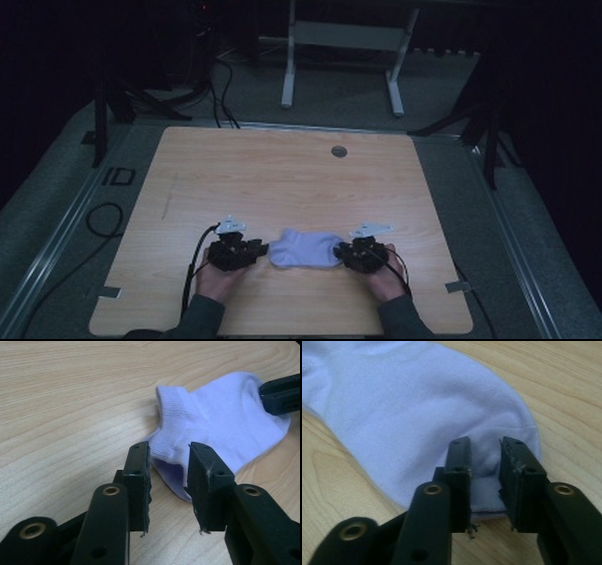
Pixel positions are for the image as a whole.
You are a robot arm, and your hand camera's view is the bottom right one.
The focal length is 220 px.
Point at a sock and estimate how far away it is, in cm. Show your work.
Position in the image: (402, 401)
Edge pixels: (355, 458), (445, 347)
Size in pixels = sqrt((445 - 355)^2 + (458 - 347)^2) = 143 px
Actual size: about 7.6 cm
Depth = focal length * actual size / size in pixels = 220 * 7.6 / 143 = 11.7 cm
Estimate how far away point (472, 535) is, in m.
0.100
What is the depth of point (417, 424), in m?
0.102
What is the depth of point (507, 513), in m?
0.083
